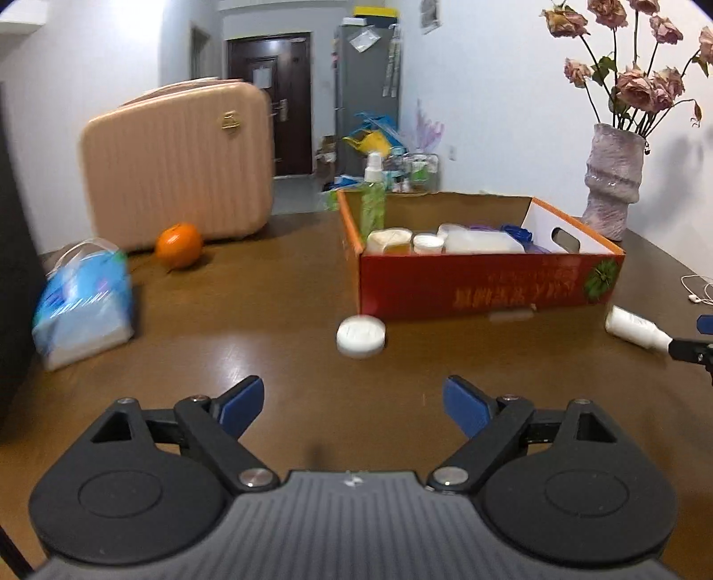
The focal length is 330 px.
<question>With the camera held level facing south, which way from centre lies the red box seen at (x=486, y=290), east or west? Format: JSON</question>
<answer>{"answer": "west"}</answer>
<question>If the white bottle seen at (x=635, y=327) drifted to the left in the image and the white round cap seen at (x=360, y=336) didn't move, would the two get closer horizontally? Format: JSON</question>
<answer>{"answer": "yes"}</answer>
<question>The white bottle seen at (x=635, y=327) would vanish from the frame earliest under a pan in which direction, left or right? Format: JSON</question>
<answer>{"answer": "left"}</answer>
